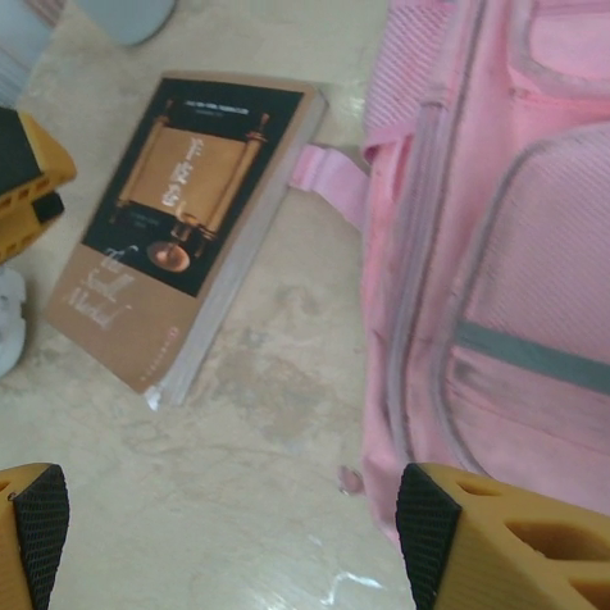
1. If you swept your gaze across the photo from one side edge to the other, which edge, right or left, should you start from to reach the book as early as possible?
Left
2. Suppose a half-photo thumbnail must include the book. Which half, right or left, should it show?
Left
